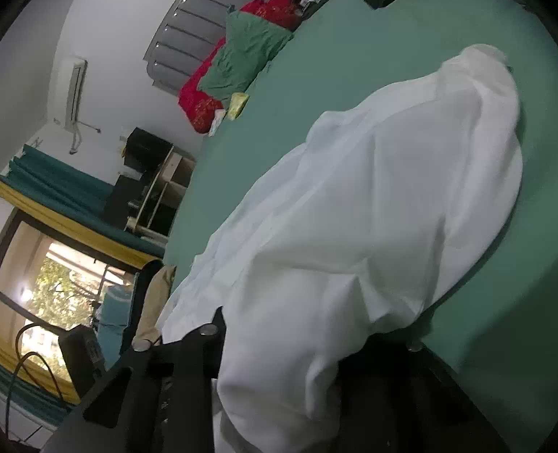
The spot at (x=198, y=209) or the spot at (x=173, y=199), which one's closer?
the spot at (x=198, y=209)
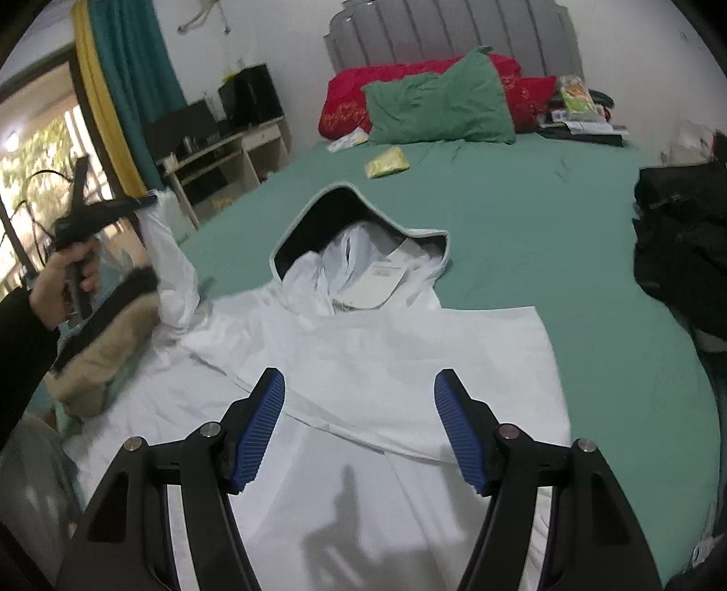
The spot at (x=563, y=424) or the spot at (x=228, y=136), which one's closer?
the spot at (x=563, y=424)
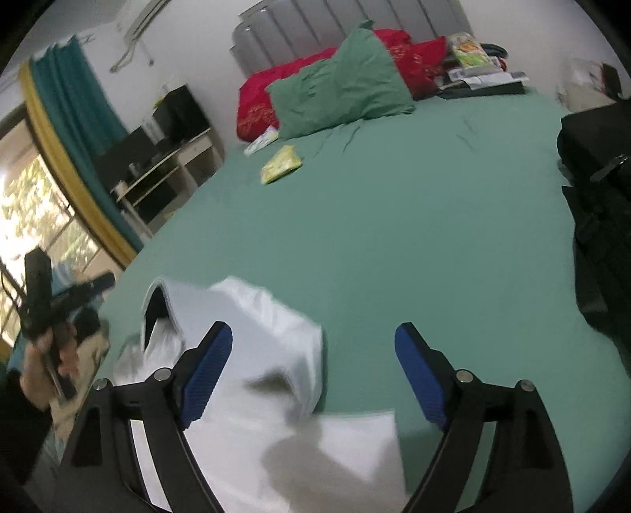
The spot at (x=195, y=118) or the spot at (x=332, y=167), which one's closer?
the spot at (x=332, y=167)
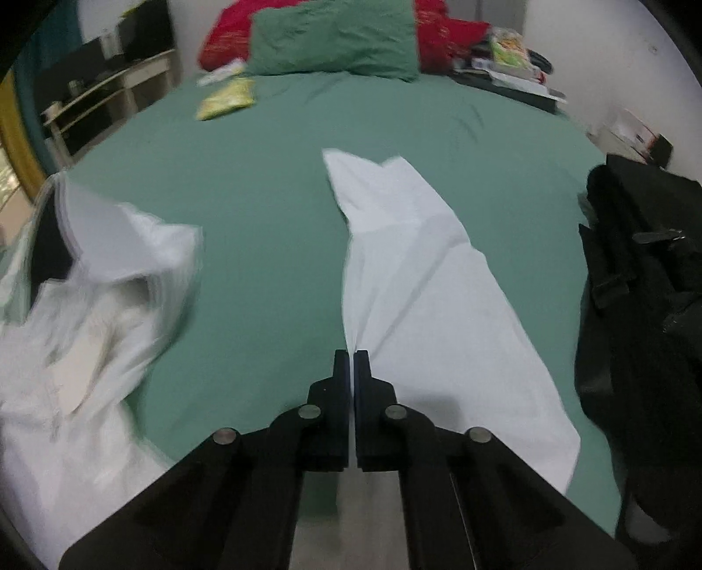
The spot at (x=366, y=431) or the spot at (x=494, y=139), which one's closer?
the spot at (x=366, y=431)
